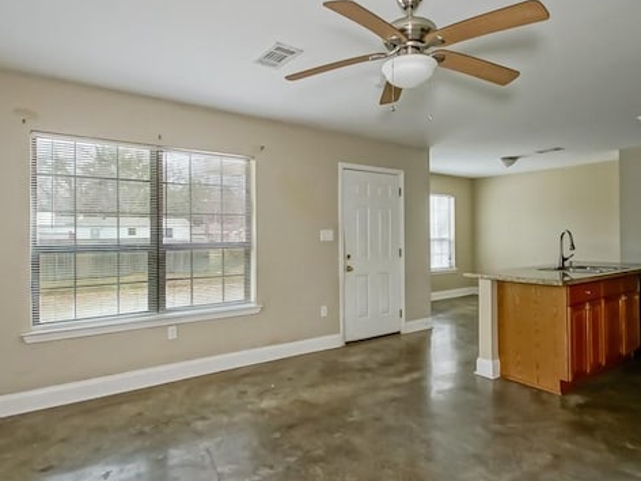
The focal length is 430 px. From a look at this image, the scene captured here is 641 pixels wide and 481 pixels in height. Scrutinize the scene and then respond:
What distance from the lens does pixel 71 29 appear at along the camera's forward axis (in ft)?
8.45

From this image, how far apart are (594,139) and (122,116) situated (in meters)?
5.22

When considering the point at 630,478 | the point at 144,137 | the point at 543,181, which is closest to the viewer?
the point at 630,478

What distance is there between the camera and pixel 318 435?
282 cm

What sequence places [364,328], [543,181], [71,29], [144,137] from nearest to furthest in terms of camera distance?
[71,29] < [144,137] < [364,328] < [543,181]

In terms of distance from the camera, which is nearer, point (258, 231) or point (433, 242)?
point (258, 231)

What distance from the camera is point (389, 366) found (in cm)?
421

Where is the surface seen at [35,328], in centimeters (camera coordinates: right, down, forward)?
(-212, 65, 340)

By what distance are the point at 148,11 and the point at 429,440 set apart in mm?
2967

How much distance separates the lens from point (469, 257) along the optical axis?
29.3ft

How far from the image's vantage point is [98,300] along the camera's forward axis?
3.67 m

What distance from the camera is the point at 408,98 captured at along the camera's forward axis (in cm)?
365

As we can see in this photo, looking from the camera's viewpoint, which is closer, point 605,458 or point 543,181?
point 605,458

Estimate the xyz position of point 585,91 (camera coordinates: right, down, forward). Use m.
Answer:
(2.22, -1.24, 3.43)

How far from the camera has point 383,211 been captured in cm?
537

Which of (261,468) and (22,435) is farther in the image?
(22,435)

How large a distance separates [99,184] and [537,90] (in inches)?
144

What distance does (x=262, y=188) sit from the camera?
4.43m

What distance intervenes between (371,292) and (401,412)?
222 cm

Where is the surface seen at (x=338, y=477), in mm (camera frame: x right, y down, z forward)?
(103, 1257, 2331)

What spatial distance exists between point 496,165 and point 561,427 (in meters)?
5.26

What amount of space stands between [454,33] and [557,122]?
127 inches

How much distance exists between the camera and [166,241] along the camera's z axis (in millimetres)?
3956
